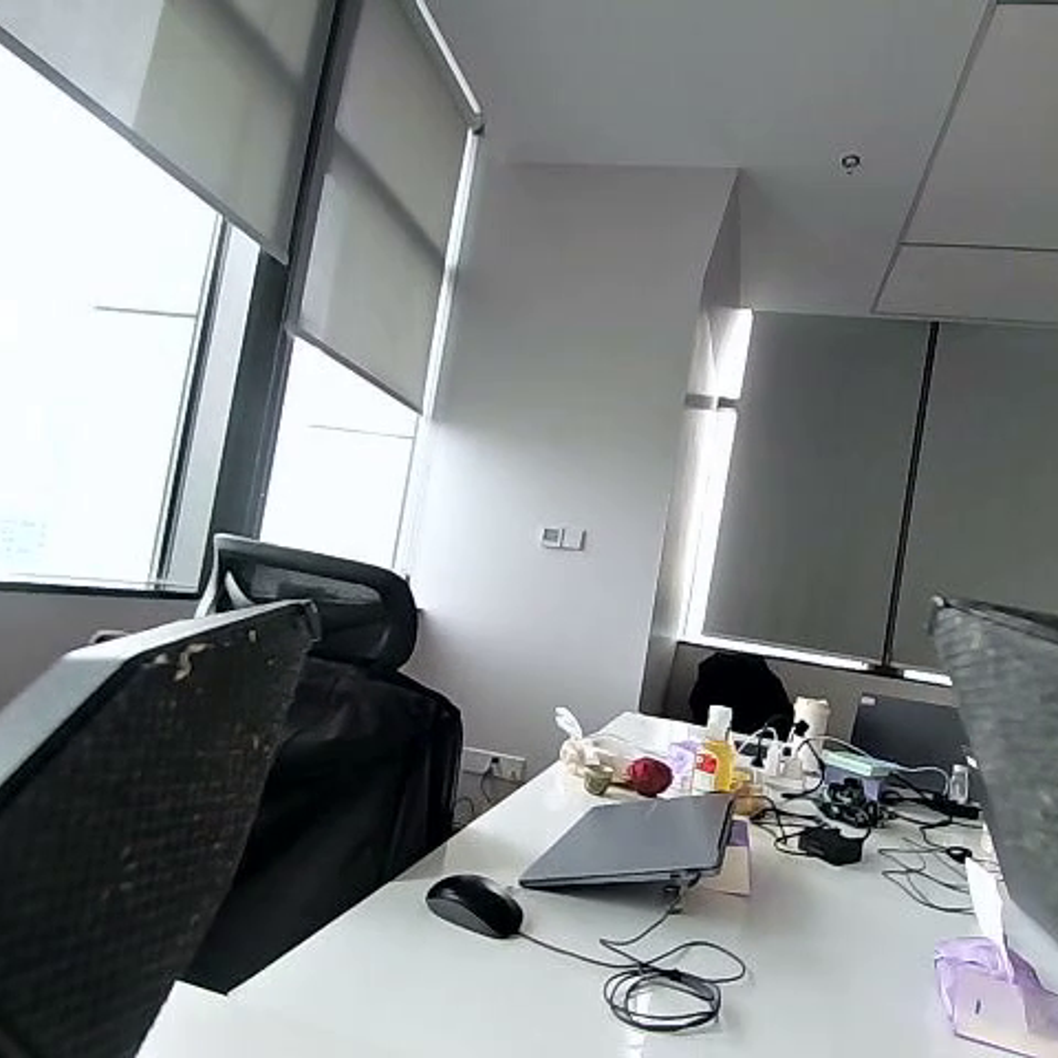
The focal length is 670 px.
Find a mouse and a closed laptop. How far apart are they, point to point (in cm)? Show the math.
Mouse: pixel (472, 904), depth ≈ 67.7 cm
Closed laptop: pixel (618, 847), depth ≈ 85.4 cm
Offset in the image plane ≈ 15.1 cm
Depth offset = 85.4 − 67.7 = 17.7 cm
Total distance = √(offset in the image plane² + depth offset²) = √(15.1² + 17.7²) = 23.3 cm
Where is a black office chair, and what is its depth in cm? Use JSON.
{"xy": [327, 706], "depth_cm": 75.7}
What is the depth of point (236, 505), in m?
1.789
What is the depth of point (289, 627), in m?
0.081
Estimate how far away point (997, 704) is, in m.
0.072
